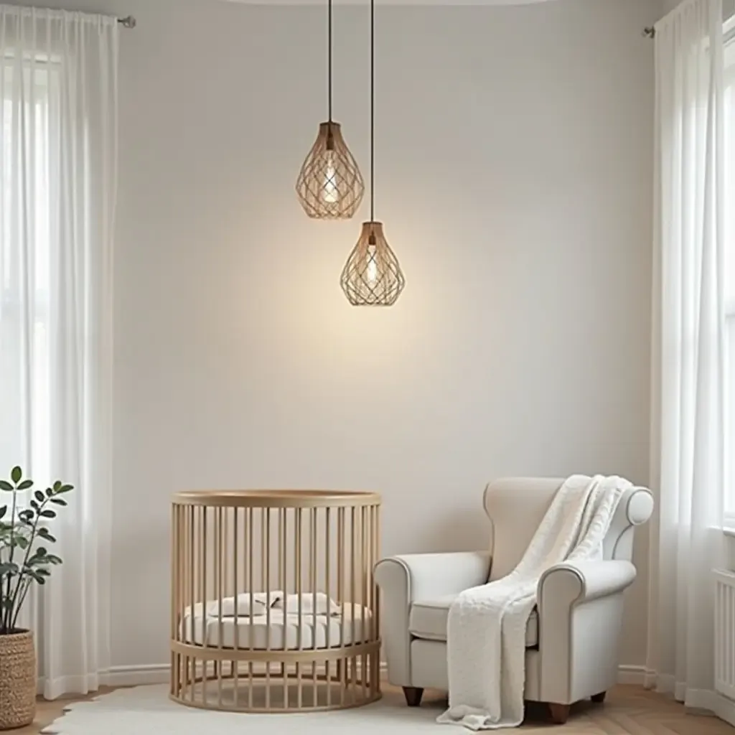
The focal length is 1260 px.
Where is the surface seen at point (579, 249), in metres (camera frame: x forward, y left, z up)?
(5.29, -0.89, 0.49)

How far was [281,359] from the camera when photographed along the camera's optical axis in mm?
5211

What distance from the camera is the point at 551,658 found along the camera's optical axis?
422cm

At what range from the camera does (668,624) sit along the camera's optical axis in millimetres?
4828

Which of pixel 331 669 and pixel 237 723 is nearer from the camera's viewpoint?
pixel 237 723

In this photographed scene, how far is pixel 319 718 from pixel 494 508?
3.70ft

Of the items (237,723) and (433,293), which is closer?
(237,723)

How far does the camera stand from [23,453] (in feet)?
15.7

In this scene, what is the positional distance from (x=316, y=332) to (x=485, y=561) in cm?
117

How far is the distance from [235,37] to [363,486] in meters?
1.93

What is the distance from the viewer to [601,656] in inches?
175

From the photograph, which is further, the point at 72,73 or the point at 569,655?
the point at 72,73

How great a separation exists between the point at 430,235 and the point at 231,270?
84cm

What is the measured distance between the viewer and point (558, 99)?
17.4ft

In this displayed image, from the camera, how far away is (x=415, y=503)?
5.23m

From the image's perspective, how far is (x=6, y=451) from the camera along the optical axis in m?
4.79

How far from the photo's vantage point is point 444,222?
5.29 m

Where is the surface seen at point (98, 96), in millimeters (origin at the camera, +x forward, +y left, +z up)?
(4988, 1061, 1069)

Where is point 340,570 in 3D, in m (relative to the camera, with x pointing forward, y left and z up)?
(4.53, 0.10, -0.73)

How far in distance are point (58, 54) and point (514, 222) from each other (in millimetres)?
1956

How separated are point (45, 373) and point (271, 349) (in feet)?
3.00
